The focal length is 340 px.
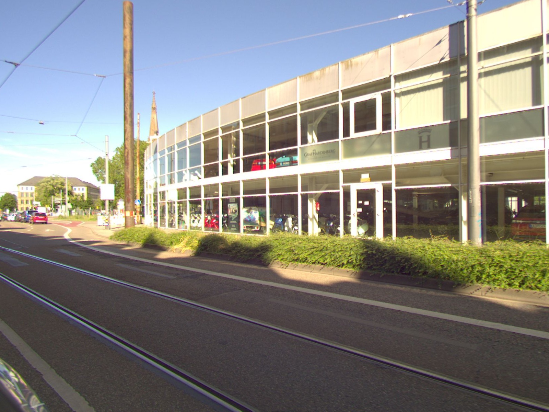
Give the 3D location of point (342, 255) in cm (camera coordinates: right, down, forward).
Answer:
(158, 111, 787)

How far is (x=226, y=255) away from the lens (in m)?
10.5

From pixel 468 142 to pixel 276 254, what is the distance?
22.4ft

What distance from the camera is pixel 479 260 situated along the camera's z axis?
6085 millimetres

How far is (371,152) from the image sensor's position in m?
12.7

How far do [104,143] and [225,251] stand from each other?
23.7 m

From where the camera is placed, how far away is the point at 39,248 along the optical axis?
13927mm

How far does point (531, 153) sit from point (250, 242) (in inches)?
351

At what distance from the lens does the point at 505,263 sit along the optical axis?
19.0 ft

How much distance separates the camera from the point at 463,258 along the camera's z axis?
6290 millimetres

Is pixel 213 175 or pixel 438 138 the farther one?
pixel 213 175

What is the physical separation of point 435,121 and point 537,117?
2730 millimetres

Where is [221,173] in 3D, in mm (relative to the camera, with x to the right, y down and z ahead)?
(-3026, -1772, 19495)

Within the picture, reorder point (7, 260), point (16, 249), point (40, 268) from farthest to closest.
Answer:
point (16, 249) > point (7, 260) > point (40, 268)

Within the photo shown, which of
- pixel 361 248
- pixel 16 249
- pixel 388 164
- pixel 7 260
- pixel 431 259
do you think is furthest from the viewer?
pixel 16 249

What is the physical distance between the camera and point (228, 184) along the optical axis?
20.5 meters

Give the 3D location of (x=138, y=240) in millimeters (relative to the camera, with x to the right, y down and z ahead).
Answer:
(-6119, 1514, 15587)

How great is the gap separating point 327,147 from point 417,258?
8.04m

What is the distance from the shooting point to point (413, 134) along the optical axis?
11568mm

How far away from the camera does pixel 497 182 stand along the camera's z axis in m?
9.92

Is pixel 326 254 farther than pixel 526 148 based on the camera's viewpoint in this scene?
No

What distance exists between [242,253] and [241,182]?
830cm

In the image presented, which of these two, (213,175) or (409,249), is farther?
(213,175)
